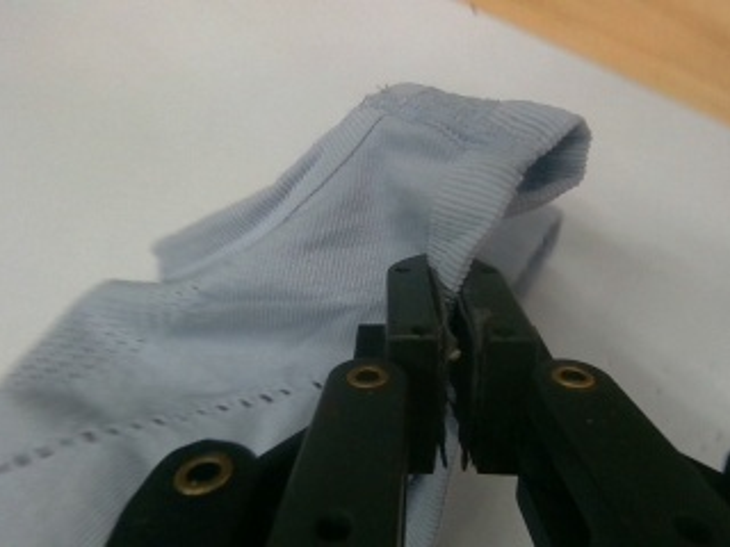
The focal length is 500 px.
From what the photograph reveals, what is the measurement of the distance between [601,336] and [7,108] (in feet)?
0.906

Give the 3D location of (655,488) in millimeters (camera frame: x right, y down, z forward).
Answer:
(31, 23, 51)

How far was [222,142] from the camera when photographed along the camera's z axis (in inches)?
8.17

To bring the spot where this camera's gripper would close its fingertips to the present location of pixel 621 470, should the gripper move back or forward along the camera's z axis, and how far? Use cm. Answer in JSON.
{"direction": "back", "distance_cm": 5.8}

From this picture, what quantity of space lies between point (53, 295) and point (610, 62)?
0.815ft

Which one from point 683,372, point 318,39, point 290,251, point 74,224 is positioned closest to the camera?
point 683,372

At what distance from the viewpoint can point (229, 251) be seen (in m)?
0.178

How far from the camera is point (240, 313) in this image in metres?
0.161

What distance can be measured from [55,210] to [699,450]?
0.241 meters

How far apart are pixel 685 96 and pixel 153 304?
0.226m

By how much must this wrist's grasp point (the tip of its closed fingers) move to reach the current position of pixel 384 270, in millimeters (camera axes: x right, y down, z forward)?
(-9, -7, 32)

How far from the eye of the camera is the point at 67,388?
0.169 metres

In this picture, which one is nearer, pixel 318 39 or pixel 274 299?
pixel 274 299

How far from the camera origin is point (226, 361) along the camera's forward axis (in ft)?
0.497

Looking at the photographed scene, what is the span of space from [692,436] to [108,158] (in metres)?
0.235

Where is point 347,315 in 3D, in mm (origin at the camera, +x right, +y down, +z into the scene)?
(-5, 12, 140)

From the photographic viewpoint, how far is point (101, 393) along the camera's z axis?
165mm

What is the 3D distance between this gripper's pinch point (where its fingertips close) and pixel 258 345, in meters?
0.062

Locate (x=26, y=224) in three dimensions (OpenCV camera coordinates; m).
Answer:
(-0.137, -0.020, 0.207)

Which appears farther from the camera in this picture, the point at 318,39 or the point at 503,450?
the point at 318,39

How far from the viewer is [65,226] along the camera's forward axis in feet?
0.665

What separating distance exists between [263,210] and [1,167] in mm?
131

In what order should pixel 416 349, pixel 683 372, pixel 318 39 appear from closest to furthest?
pixel 416 349 → pixel 683 372 → pixel 318 39

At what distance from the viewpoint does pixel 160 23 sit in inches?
9.90

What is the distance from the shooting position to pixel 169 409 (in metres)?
0.145

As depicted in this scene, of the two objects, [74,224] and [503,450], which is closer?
[503,450]

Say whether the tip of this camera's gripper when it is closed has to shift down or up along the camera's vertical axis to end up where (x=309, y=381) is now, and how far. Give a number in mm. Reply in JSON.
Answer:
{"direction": "down", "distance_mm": 22}
